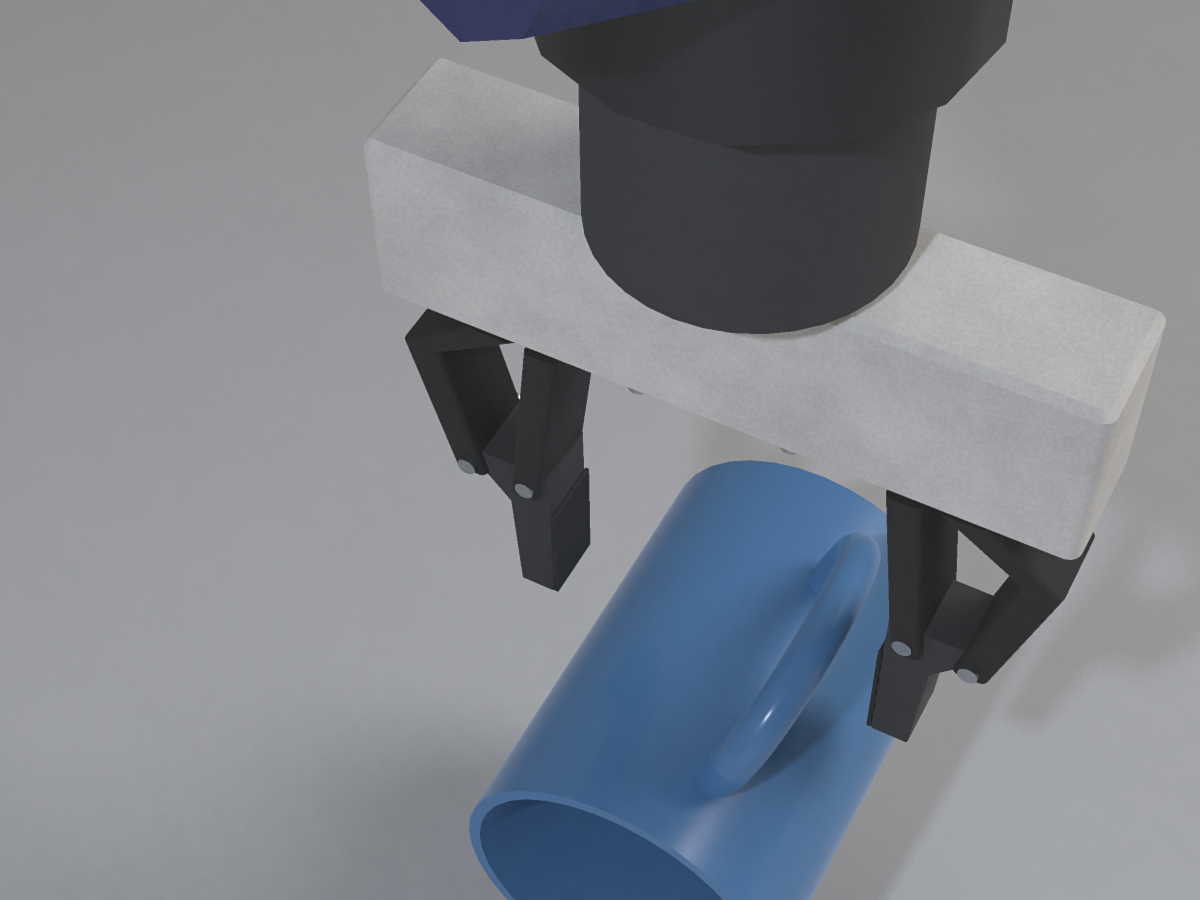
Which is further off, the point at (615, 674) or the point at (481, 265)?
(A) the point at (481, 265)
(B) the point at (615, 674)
(B)
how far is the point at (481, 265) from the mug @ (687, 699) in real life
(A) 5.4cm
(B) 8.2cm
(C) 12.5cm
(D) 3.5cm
(C)
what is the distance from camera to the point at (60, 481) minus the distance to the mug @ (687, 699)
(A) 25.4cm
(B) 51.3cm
(A)
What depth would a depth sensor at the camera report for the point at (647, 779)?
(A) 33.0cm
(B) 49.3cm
(B)
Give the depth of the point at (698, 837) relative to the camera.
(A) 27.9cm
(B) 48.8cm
(B)
